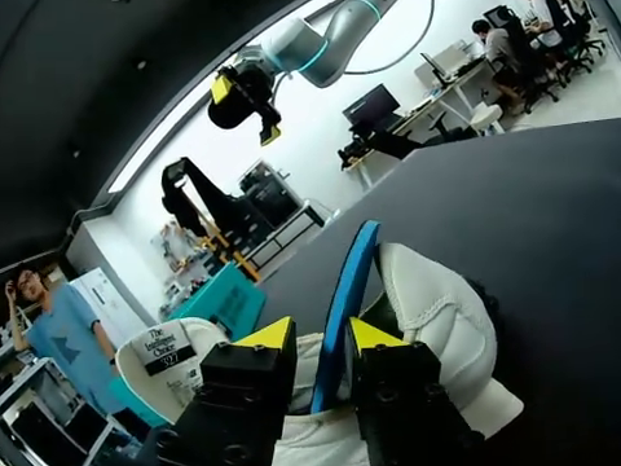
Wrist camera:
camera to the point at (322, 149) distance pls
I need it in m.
around 2.990 m
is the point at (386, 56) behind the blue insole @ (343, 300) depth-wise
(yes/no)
yes
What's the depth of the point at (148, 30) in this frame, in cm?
around 194.6 cm
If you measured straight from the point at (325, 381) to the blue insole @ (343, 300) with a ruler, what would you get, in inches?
around 1.5 in
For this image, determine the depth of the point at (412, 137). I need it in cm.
around 260.3 cm
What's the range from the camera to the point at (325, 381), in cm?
around 10.7 cm
